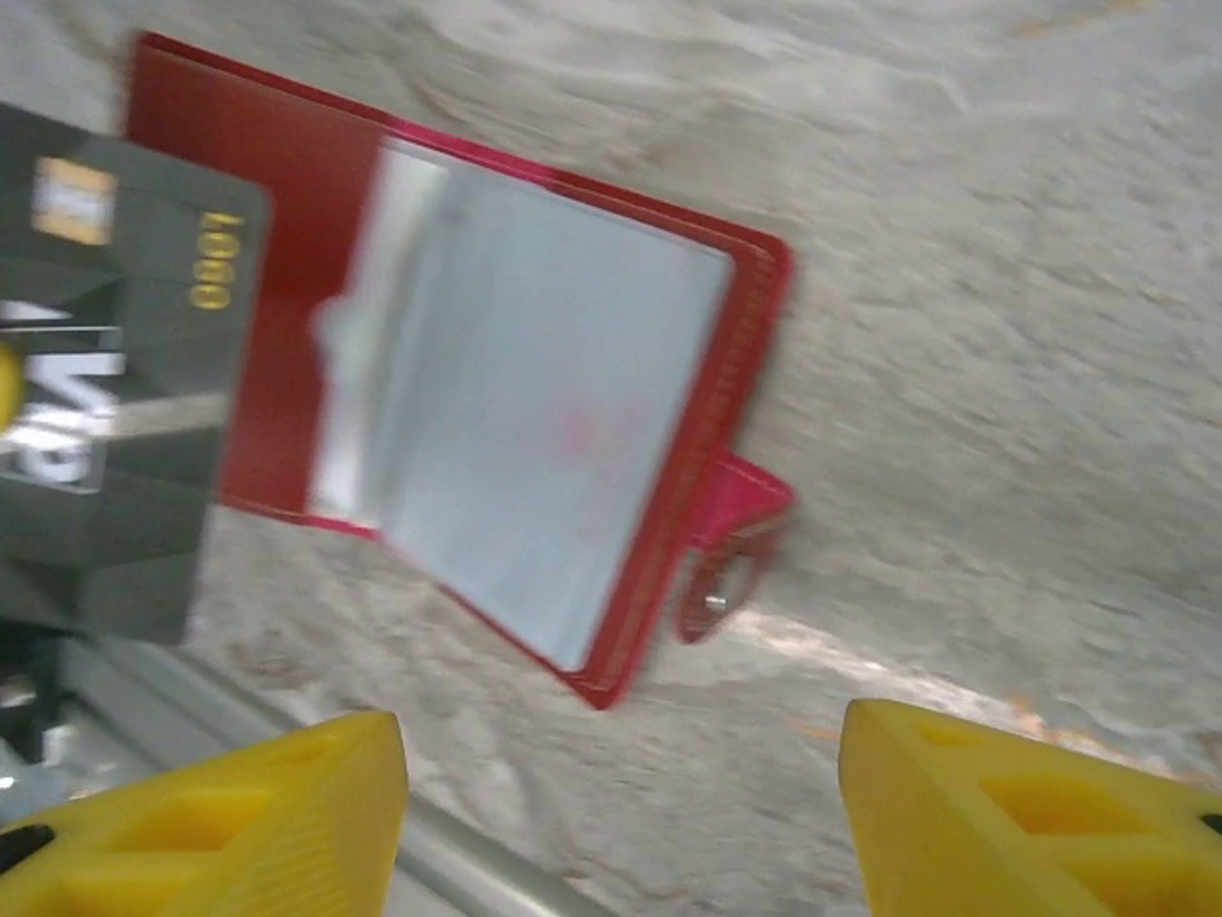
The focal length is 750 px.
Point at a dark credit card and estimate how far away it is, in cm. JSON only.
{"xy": [125, 440], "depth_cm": 12.6}
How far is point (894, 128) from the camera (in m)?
0.129
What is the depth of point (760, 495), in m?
0.146
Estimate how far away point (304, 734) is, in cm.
8.2
